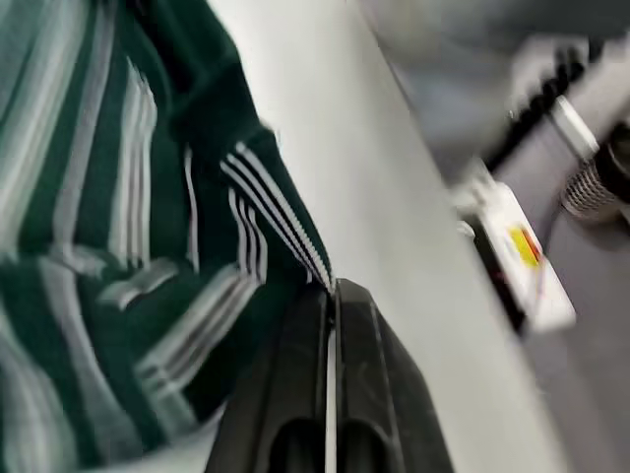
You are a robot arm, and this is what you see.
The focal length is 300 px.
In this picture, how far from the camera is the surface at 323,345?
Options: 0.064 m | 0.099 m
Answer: 0.064 m
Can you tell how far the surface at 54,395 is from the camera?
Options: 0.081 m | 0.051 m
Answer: 0.081 m
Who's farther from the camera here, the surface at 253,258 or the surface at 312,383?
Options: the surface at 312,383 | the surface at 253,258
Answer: the surface at 253,258
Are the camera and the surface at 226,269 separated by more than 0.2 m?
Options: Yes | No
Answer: No
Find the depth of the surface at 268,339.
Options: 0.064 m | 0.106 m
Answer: 0.064 m
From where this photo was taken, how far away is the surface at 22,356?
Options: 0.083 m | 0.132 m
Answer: 0.083 m
